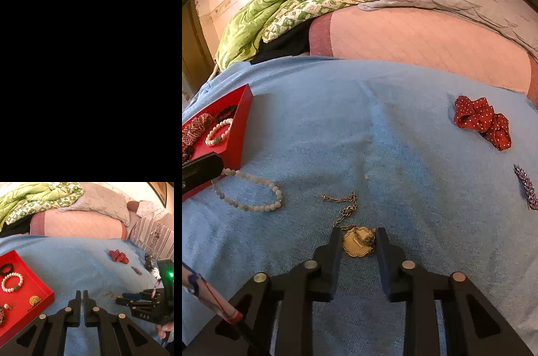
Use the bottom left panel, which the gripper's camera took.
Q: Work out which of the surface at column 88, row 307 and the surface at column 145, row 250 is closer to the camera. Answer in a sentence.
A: The surface at column 88, row 307 sits closer.
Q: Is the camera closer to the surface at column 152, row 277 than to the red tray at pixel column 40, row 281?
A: No.
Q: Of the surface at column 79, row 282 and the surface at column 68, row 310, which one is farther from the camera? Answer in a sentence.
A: The surface at column 79, row 282 is farther.
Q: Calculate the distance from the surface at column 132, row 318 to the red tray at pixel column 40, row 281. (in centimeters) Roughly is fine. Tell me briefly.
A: Roughly 24 cm in a straight line.
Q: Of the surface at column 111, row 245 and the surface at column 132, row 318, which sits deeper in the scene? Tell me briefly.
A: The surface at column 111, row 245, I'd say.
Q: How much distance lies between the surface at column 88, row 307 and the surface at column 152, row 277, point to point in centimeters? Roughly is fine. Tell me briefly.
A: roughly 43 cm
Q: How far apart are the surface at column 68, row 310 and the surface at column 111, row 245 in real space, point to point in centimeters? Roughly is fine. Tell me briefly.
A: Somewhere around 51 cm.
